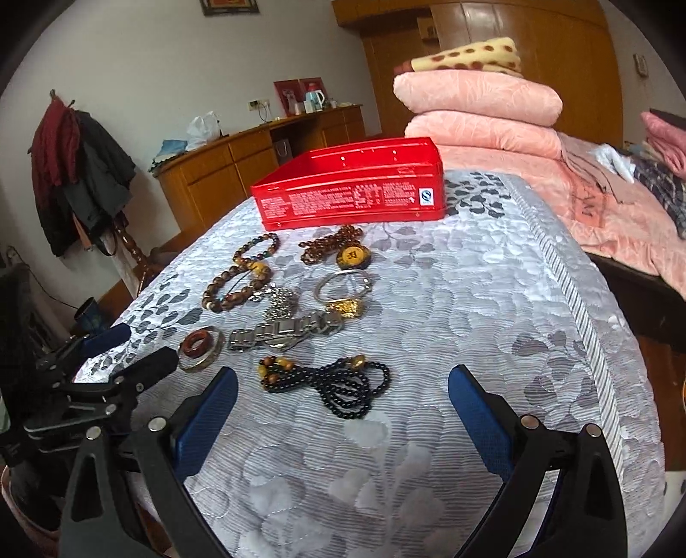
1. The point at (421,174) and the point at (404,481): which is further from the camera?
That's the point at (421,174).
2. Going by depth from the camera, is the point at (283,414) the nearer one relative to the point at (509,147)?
yep
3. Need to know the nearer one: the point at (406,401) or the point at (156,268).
The point at (406,401) is closest.
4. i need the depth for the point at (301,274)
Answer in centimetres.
It's 25.7 cm away.
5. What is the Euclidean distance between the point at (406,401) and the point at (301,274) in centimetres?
~16.4 cm
